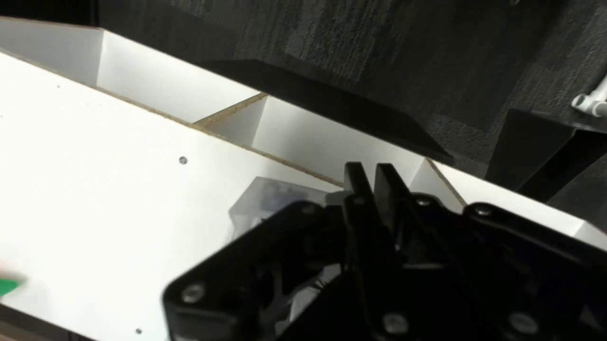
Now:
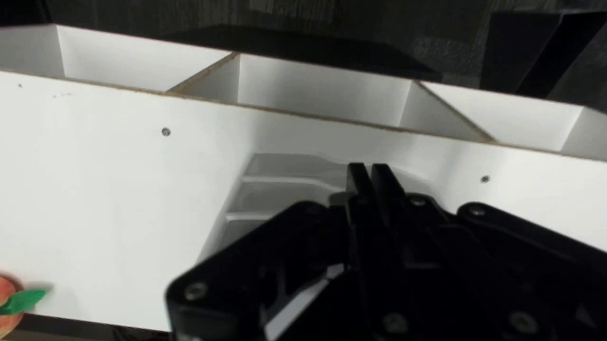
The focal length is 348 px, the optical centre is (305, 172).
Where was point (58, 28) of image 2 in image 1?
[104, 34]
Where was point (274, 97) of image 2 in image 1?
[289, 143]
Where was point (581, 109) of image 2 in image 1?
[582, 223]
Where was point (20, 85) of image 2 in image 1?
[58, 86]
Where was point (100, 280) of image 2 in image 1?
[74, 289]
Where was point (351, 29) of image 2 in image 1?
[375, 93]
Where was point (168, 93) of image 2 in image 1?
[194, 125]
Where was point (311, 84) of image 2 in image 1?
[328, 139]
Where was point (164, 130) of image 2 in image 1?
[181, 158]
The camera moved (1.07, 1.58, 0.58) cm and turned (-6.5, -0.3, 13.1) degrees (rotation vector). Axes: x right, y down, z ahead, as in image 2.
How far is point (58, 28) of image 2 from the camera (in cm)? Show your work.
In image 1: (104, 34)
Lens distortion: small
Without the rotation = (104, 34) rotated by (6.5, 0.3, -13.1) degrees = (66, 39)
Parallax in y = 39 - 28 = 11 px
Pixels from centre = 39 - 172 = -133 px
Depth = (focal length * move down - pixels from centre * move ahead) / parallax = (348 * 1.58 - (-133) * 0.58) / 11 = (549.84 - (-77.14)) / 11 = 626.98 / 11 = 57.0 cm
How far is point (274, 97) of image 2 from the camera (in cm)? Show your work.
In image 1: (289, 143)
Lens distortion: small
Without the rotation = (289, 143) rotated by (6.5, 0.3, -13.1) degrees = (280, 107)
Parallax in y = 107 - 97 = 10 px
Pixels from centre = 107 - 172 = -65 px
Depth = (focal length * move down - pixels from centre * move ahead) / parallax = (348 * 1.58 - (-65) * 0.58) / 10 = (549.84 - (-37.7)) / 10 = 587.54 / 10 = 58.8 cm
